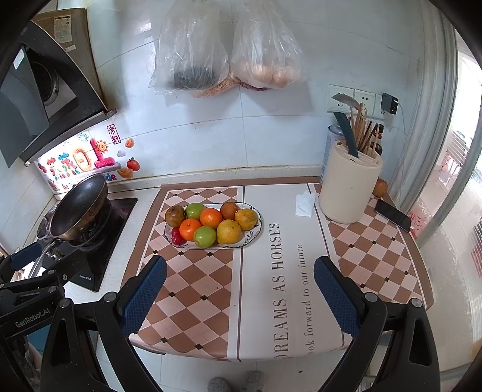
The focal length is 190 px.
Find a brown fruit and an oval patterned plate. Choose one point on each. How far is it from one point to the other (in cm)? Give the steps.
Brown fruit: at (175, 216), depth ≈ 48.0 cm
Oval patterned plate: at (256, 232), depth ≈ 47.5 cm
Gap in the image plane ≈ 22.0 cm
Depth gap = 48.0 - 47.5 = 0.5 cm
Distance = √(gap in the image plane² + depth gap²) = √(22.0² + 0.5²) = 22.0 cm
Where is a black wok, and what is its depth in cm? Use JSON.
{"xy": [80, 208], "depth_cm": 54.5}
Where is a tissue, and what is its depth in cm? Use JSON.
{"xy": [306, 205], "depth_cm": 53.2}
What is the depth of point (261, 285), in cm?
39.7
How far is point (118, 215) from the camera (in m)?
0.598
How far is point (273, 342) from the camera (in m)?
0.300
